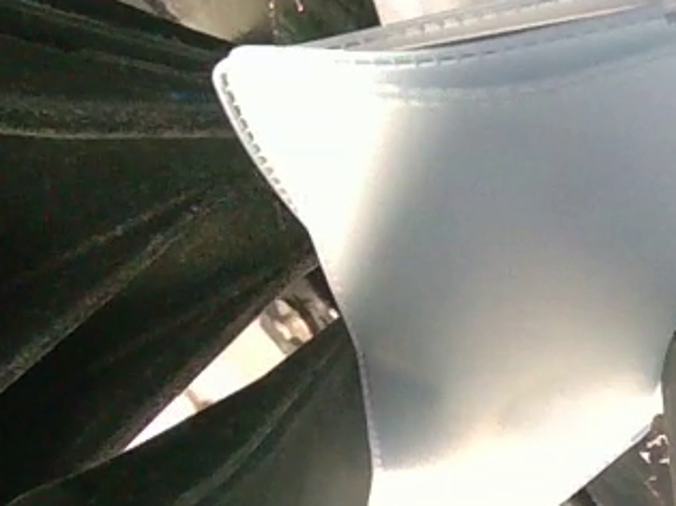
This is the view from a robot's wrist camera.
What distance separates the spot at x=226, y=436 from the camera? Answer in centimeters. Round it.
10
How long would a straight line from the spot at x=601, y=481 to the spot at x=226, y=436 be? Answer in centimeters. Round it.
16
How far away does the spot at x=174, y=249 sit from the point where this was shot? Answer in centimeters. Round it.
13
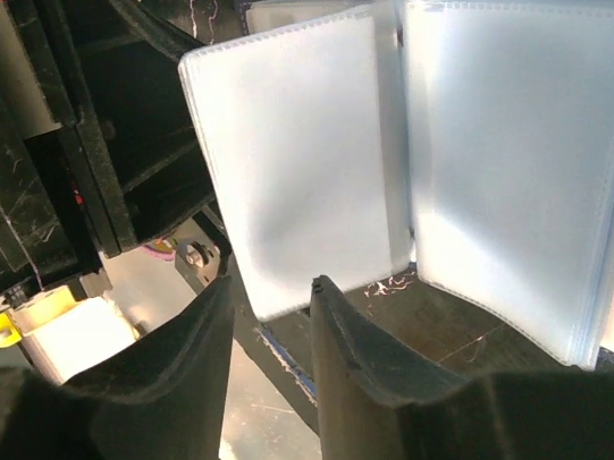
What distance separates the spot at x=326, y=112 from the camera? Answer in centimeters. Round it.
13
How long would a straight line from the spot at x=244, y=298 to the spot at x=405, y=152 be? Answer in centimeters. Round it.
22
How far away does the spot at x=168, y=314 sit from the point where this was shot? Answer in centimeters. Round it.
54
